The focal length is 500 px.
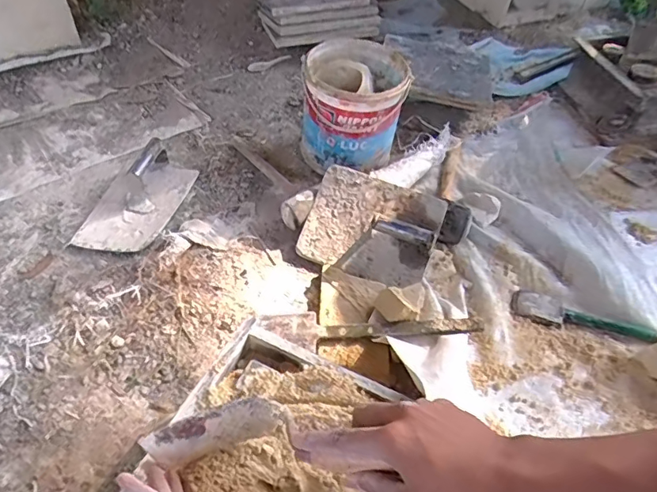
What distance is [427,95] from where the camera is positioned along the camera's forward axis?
100.4cm

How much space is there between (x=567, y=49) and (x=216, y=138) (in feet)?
3.011

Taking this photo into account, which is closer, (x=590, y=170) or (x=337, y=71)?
(x=337, y=71)

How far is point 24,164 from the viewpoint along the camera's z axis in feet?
3.066

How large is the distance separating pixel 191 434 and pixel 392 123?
628 millimetres

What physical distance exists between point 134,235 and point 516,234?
65.3 centimetres

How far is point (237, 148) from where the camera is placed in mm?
980

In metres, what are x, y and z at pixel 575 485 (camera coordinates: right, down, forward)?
(0.164, 0.159, 0.330)

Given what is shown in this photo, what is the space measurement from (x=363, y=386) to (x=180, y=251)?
38.5 centimetres

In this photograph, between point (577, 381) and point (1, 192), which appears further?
point (1, 192)

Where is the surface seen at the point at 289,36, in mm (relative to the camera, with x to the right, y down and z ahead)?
(-90, -480, 1137)

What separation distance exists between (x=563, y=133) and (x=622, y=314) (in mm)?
470

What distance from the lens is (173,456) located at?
1.450 ft

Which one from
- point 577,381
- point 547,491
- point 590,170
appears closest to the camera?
point 547,491

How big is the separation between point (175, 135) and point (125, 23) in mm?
461

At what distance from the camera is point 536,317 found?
770 mm

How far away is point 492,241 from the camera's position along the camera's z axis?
2.834 ft

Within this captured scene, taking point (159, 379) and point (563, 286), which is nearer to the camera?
point (159, 379)

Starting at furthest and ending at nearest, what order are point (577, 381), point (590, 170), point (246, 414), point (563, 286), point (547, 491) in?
1. point (590, 170)
2. point (563, 286)
3. point (577, 381)
4. point (246, 414)
5. point (547, 491)

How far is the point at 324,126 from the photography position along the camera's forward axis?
855 mm

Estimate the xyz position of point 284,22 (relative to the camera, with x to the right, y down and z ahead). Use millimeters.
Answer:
(-99, -506, 1121)

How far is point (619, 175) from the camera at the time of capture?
1.017 meters

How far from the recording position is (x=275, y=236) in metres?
0.836
